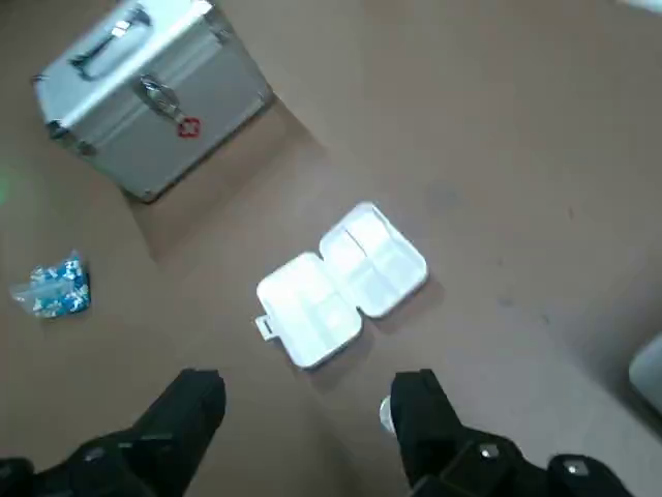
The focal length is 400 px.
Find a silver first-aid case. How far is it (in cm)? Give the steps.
Pixel: (148, 92)
Edge pixels: (76, 153), (229, 24)
Apparent span = √((229 - 76)² + (153 - 24)²) = 200 px
Actual span ≈ 23.9 cm
Distance from the camera = focal length · actual span / apparent span = 400 · 23.9 / 200 = 47.8 cm
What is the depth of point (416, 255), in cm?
37.0
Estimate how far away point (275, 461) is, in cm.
36.1
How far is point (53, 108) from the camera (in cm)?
47.3
